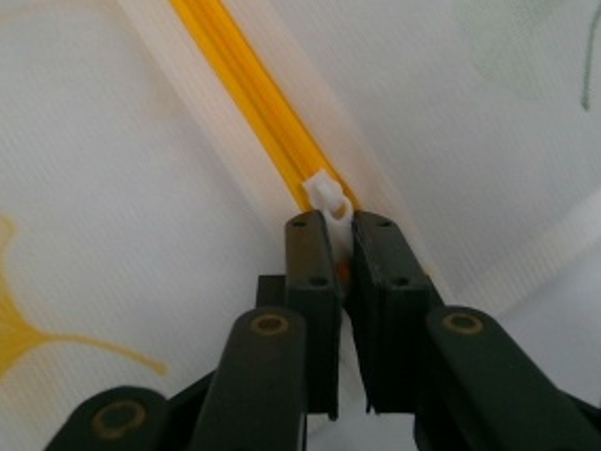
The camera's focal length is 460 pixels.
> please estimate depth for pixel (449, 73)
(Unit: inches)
About 4.8 in.
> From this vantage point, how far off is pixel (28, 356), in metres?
About 0.116 m.
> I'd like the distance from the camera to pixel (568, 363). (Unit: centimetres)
About 11.9 cm.
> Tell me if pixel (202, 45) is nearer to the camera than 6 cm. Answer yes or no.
No.
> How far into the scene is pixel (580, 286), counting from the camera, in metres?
About 0.132 m.
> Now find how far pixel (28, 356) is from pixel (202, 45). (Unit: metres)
About 0.092 m.
